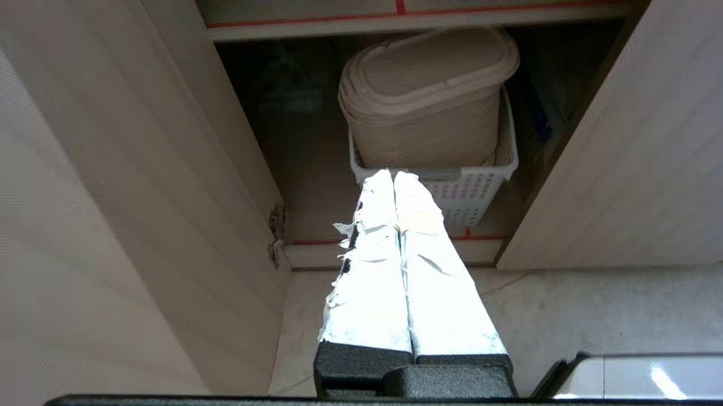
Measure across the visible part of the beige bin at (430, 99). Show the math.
Physical size ~ 22.4 cm
Opposite edges: (341, 105), (499, 95)
Apparent size = sqrt((499 - 341)**2 + (105 - 95)**2) = 158 px
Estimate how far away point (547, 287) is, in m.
0.72
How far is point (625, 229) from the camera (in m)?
0.56
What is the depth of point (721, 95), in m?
0.34
